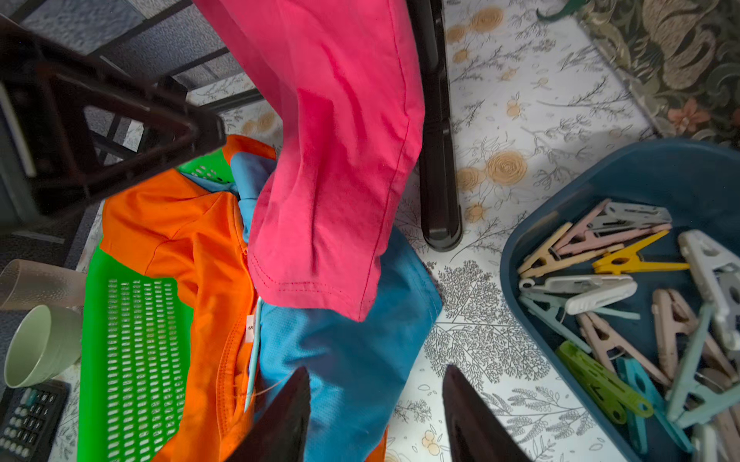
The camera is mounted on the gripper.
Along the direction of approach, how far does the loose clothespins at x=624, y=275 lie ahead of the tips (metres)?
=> About 0.111 metres.
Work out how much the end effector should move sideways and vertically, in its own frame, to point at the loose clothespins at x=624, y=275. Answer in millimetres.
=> You'd move 200 millimetres right and 34 millimetres down.
